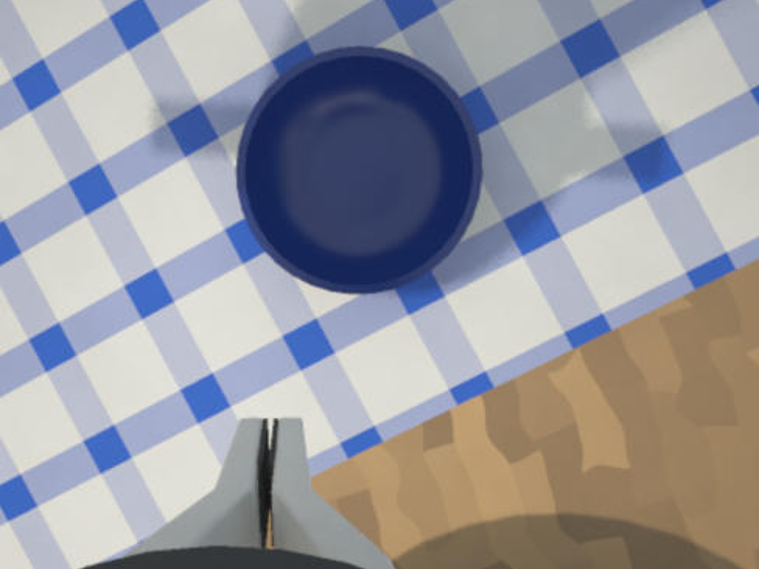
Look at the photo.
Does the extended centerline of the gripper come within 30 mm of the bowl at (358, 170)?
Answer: No
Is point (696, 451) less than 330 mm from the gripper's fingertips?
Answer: Yes
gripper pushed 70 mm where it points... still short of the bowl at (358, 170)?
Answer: Yes
